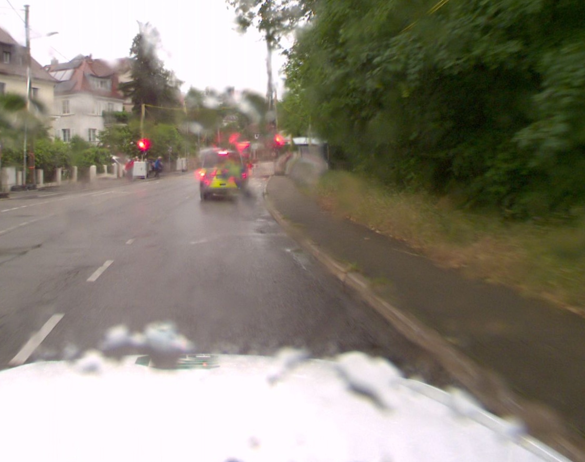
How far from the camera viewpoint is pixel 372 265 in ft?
23.2

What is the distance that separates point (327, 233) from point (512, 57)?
13.8ft

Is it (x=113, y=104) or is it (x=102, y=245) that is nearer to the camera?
(x=102, y=245)

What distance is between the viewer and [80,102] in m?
48.4

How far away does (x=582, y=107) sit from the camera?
19.1 ft

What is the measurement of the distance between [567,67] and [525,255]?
2.09 metres

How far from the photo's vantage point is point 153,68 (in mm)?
58690

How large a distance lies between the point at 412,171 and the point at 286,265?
6318mm

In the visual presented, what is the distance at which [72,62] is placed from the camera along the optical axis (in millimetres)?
52224

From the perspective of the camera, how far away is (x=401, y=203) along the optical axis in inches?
424

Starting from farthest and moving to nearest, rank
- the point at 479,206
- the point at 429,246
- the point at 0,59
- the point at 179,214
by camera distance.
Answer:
the point at 0,59 → the point at 179,214 → the point at 479,206 → the point at 429,246

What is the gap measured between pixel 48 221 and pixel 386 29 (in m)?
8.97

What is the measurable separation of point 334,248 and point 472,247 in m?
1.98

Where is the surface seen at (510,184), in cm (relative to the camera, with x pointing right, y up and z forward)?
(330, 79, 918)

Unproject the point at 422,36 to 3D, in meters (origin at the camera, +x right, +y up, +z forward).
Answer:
(1.89, 2.96, 8.16)

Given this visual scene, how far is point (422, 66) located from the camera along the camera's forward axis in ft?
29.0

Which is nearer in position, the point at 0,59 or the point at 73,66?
the point at 0,59

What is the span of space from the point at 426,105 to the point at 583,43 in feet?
7.71

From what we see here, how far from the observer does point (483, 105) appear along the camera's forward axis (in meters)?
10.7

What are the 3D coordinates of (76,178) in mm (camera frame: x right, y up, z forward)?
(-13759, 3153, 30099)

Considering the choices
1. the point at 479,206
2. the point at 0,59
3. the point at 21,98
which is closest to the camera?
the point at 479,206

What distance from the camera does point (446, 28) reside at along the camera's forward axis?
767cm

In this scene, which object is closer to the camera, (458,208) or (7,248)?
(7,248)
